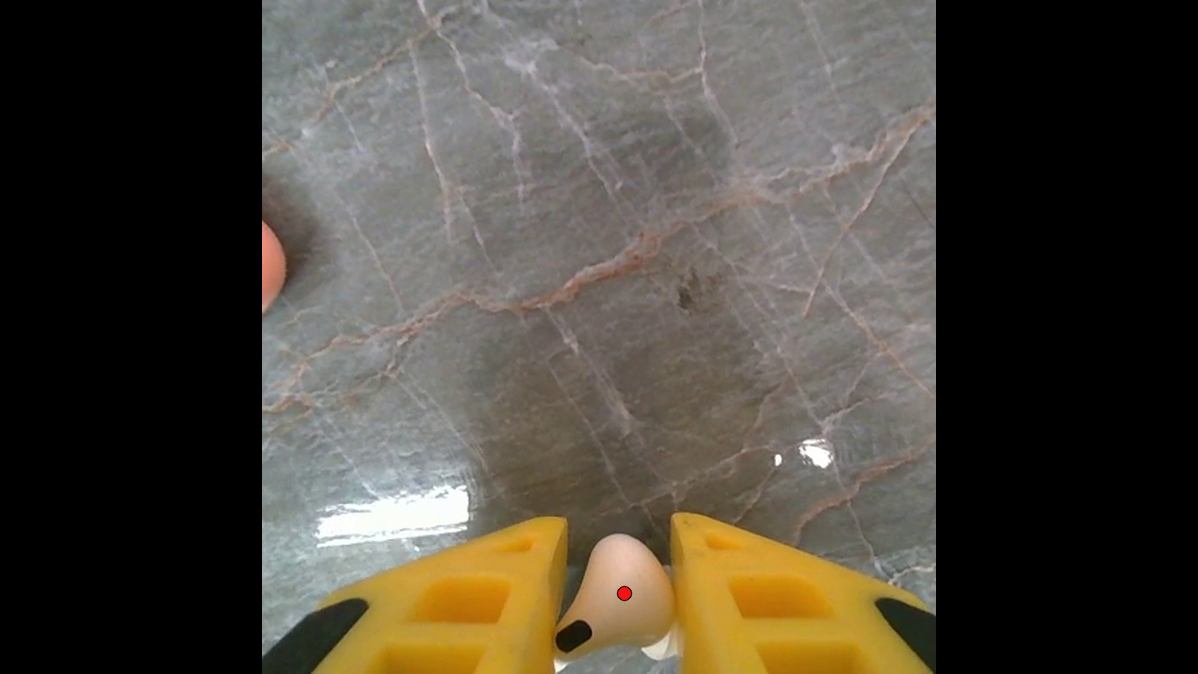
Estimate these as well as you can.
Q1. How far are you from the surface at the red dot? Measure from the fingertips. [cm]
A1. 1.0

